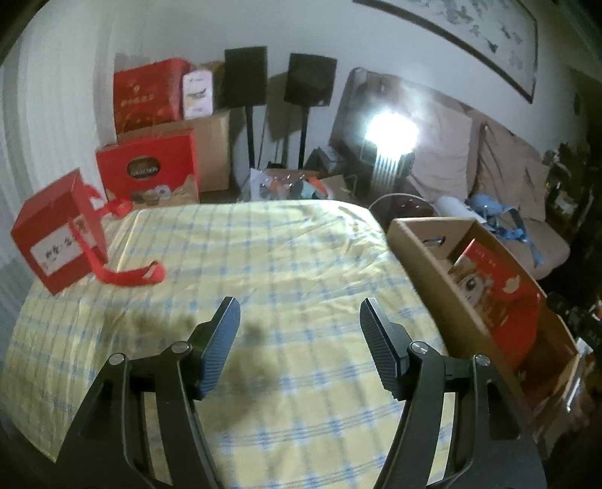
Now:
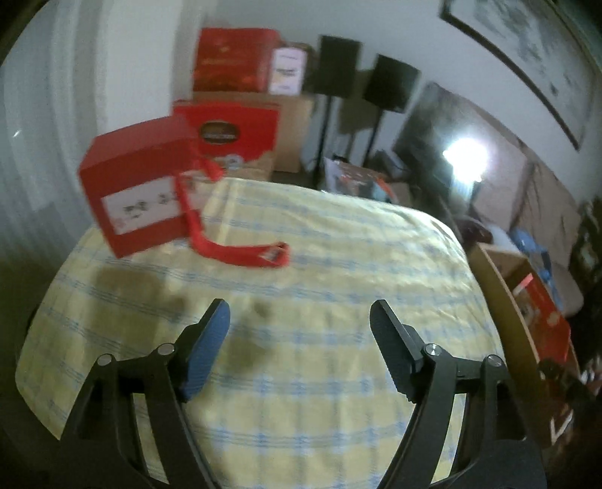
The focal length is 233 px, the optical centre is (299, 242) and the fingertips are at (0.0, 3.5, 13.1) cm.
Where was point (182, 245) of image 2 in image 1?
[93, 277]
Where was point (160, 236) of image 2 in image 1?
[75, 272]
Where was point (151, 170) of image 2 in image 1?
[54, 221]
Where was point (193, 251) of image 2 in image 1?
[98, 280]
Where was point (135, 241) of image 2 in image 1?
[60, 279]
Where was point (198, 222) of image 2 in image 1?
[98, 257]
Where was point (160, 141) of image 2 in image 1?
[55, 197]
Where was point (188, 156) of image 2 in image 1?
[75, 204]
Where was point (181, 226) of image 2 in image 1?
[86, 262]
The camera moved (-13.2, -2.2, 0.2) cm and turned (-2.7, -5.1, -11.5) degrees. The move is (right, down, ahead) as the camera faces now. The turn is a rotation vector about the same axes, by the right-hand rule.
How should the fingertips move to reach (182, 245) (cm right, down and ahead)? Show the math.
Same point in image 1: (93, 277)
Lens distortion: too large to triangulate
Depth by eye ≈ 24.4 cm
Right of the camera ≈ -13.5 cm
Down from the camera ≈ 0.4 cm
Offset = (right, down, depth) - fingertips = (-13.5, 0.4, 24.4) - (0.0, 3.5, 13.1) = (-13.5, -3.1, 11.3) cm
Would the fingertips close on that exact spot? no
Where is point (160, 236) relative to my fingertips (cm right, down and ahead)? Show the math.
Same point in image 1: (75, 272)
Lens distortion: too large to triangulate
Depth by eye ≈ 23.2 cm
Right of the camera ≈ -15.8 cm
Down from the camera ≈ -0.7 cm
Offset = (right, down, depth) - fingertips = (-15.8, -0.7, 23.2) - (0.0, 3.5, 13.1) = (-15.8, -4.2, 10.1) cm
Would the fingertips close on that exact spot? no
